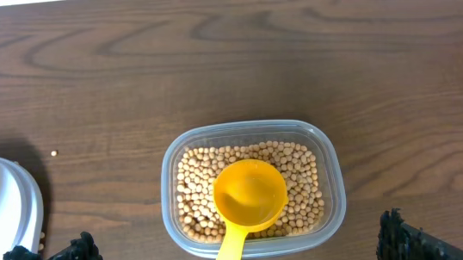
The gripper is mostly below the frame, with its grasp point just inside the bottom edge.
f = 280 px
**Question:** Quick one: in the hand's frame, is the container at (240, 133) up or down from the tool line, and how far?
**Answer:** Down: 2.4 centimeters.

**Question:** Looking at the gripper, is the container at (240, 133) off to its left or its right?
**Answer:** Right.

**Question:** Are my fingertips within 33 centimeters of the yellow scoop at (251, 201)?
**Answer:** Yes.

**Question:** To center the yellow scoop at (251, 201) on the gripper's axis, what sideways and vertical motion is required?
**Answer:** Right: 2.0 centimeters / down: 7.3 centimeters.

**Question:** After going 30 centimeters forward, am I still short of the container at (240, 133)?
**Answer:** No.

